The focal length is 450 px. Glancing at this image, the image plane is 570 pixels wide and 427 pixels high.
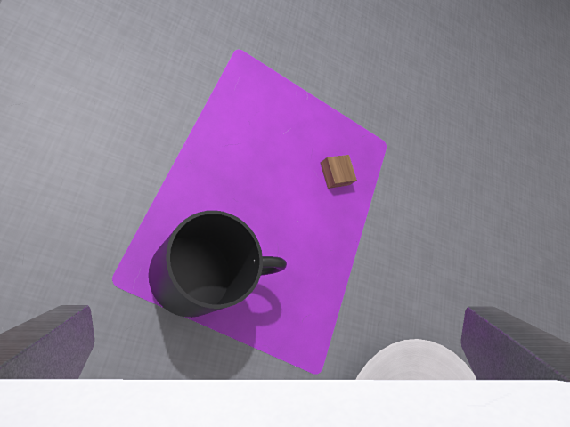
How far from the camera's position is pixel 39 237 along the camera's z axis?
390 mm

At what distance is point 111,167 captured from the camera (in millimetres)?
433

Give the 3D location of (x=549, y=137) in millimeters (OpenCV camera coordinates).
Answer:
(446, -128, 761)

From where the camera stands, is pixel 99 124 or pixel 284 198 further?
pixel 284 198

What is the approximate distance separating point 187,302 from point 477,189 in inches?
18.48

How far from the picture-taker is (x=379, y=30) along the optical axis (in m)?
0.65

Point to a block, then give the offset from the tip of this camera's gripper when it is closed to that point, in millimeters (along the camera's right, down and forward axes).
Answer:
(337,171), offset (63, -77, 414)

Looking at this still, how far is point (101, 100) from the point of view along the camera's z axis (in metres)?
0.45

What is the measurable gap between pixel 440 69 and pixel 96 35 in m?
0.48

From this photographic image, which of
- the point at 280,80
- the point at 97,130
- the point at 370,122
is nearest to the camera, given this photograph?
the point at 97,130

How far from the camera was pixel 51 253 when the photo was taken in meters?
0.39

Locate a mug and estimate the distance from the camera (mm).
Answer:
(208, 264), 442 mm

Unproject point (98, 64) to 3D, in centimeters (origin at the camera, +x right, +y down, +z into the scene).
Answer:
(-18.9, -15.1, 45.7)

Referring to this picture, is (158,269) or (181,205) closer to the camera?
(158,269)

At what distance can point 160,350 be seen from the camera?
40.6 centimetres

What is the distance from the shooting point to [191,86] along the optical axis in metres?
0.49

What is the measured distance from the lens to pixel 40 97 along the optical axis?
0.42 metres

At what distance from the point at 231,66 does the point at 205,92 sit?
0.05 metres

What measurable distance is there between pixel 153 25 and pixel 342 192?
0.931ft
